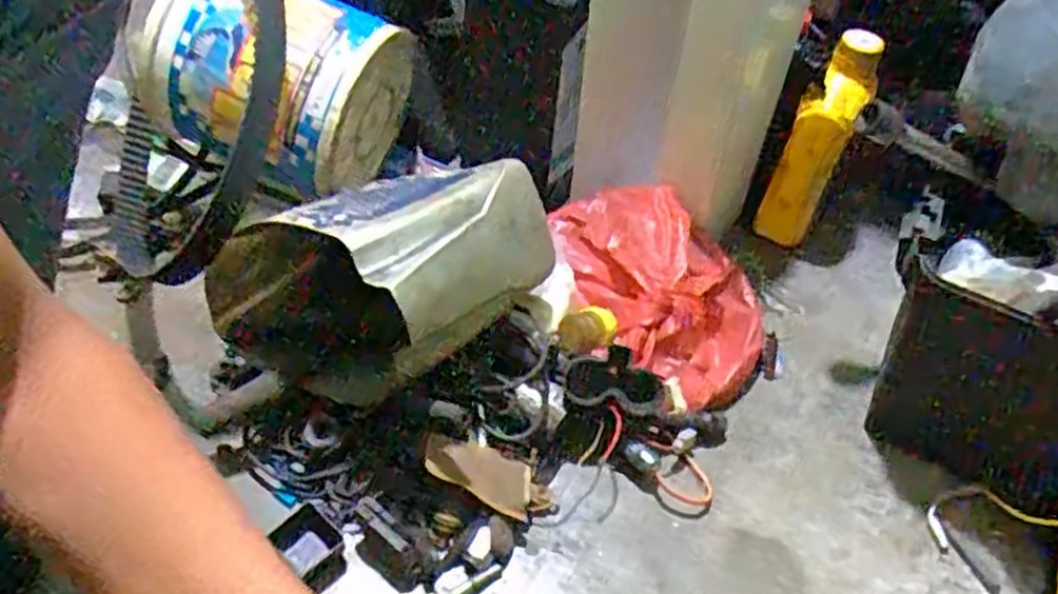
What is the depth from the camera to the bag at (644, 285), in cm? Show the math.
Edge pixels: (569, 202), (739, 396)
Actual span across the line of sight ≈ 24.2 cm
Apparent span = √((739 - 569)² + (396 - 202)²) = 258 px
Focal length ≈ 790 px
Distance from the camera = focal length × actual span / apparent span = 790 × 24.2 / 258 = 74.1 cm
